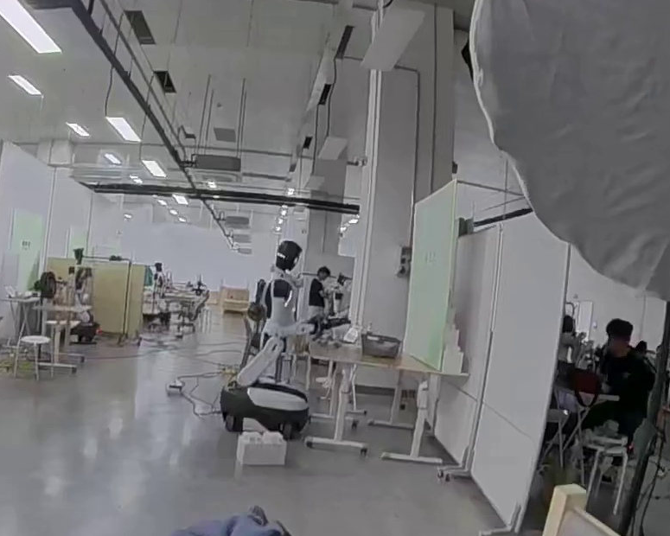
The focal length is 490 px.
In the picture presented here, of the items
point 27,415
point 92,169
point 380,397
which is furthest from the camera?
point 92,169

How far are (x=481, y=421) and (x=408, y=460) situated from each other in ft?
2.342

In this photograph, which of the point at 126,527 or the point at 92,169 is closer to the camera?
the point at 126,527

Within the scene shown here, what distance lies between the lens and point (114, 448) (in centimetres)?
300.8

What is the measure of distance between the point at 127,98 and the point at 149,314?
3.252 meters

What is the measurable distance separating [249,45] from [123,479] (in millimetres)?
5973

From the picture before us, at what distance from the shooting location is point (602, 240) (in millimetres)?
870

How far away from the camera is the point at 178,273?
672.0cm

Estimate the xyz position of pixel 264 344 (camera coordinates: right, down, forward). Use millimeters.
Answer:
(-570, 617, 3924)

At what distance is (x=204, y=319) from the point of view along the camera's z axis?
21.548 ft

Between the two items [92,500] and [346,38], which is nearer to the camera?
[92,500]

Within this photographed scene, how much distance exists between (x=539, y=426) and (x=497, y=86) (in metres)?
2.035

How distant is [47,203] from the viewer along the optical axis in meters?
6.667

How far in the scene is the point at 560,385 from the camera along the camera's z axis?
328.4cm

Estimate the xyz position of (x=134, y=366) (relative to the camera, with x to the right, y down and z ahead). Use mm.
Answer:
(-2414, 1160, 5514)

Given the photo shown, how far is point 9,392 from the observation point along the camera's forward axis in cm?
377.4

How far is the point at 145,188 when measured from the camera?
667.4cm

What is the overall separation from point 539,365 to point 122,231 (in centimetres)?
601.6

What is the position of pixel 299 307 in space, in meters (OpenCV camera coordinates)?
(-0.284, 0.316, 3.971)

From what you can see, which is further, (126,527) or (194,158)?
(194,158)

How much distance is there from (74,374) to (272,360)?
8.413ft

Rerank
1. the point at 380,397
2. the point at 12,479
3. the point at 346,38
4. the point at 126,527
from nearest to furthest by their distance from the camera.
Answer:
the point at 126,527
the point at 12,479
the point at 380,397
the point at 346,38

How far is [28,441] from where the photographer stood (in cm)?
278.3
